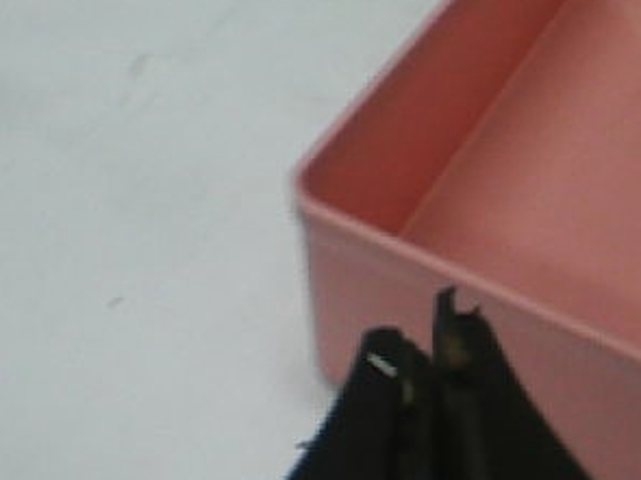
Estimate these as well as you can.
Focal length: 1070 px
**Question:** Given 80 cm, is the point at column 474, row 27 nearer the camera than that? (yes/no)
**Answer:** Yes.

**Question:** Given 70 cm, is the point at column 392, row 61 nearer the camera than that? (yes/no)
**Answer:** Yes.

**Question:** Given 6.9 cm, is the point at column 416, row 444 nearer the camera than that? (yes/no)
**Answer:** No.

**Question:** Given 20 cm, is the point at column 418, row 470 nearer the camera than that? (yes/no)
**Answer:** Yes.

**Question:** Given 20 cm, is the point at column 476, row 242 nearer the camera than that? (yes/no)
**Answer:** No.

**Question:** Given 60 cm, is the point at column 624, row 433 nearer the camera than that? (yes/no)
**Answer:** Yes.

